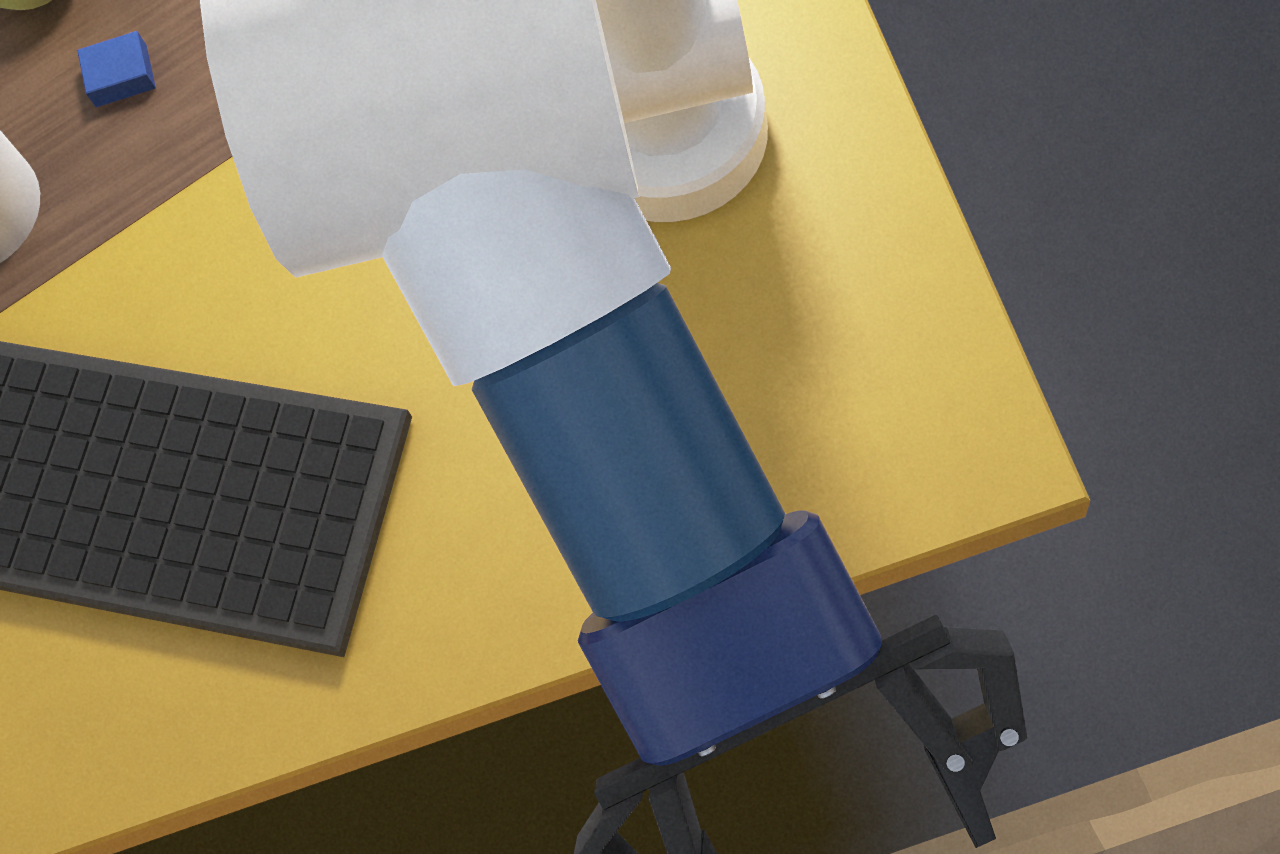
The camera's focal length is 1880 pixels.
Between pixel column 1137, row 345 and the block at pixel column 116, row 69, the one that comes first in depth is the block at pixel column 116, row 69.
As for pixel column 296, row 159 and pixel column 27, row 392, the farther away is pixel column 27, row 392.
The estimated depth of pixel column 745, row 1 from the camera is 104.5 cm.
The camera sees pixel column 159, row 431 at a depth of 97.2 cm.
